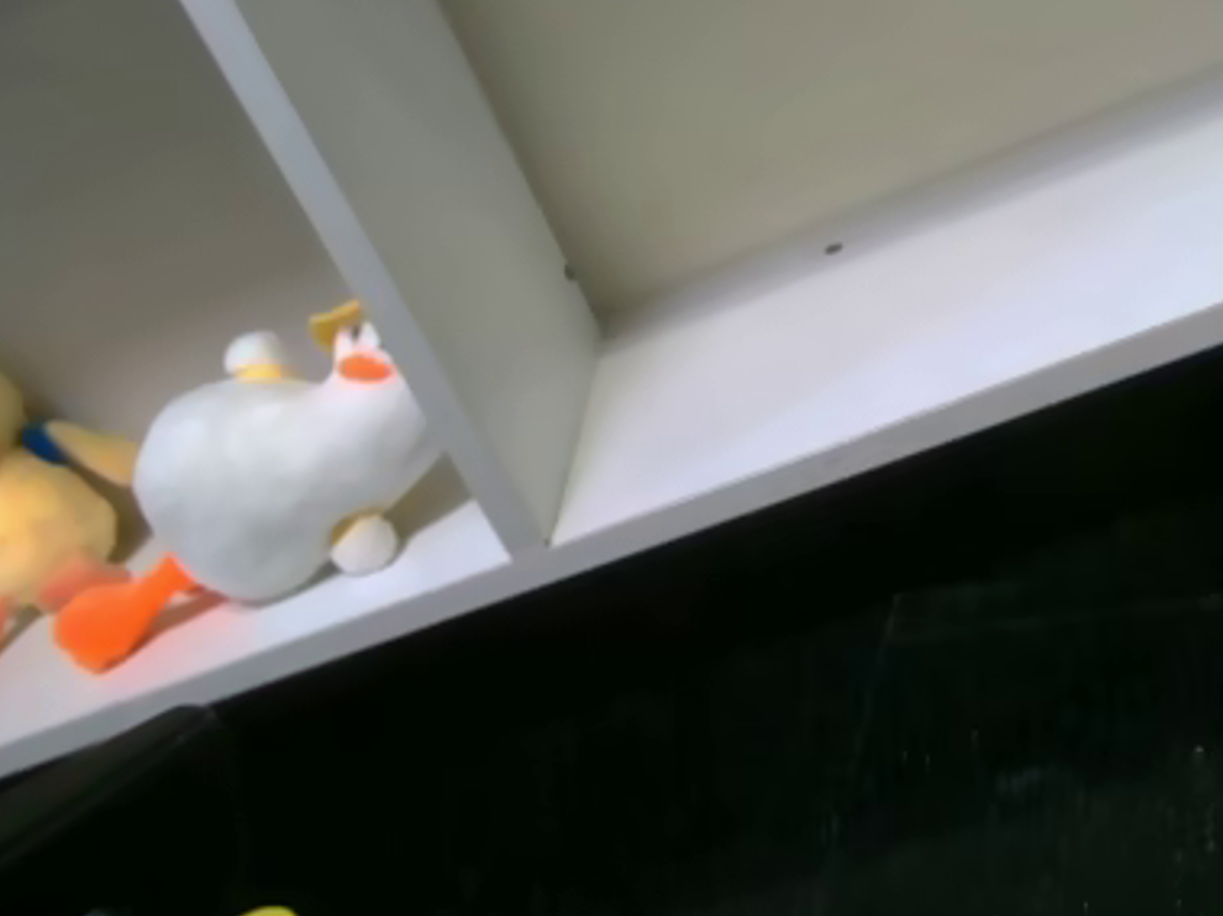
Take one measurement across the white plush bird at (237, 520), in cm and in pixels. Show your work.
Physical size ≈ 7.5 cm
Edges: (190, 390), (266, 599)
Size in pixels = √((266 - 190)² + (599 - 390)²) = 222 px
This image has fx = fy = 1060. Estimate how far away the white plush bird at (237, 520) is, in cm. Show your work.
Depth = focal length · physical size / size in pixels = 1060 · 7.5 / 222 = 35.8 cm
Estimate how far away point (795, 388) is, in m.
0.353
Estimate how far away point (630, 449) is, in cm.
36.1
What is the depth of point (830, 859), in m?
0.298
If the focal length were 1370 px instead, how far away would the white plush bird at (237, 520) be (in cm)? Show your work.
Depth = focal length · physical size / size in pixels = 1370 · 7.5 / 222 = 46.3 cm
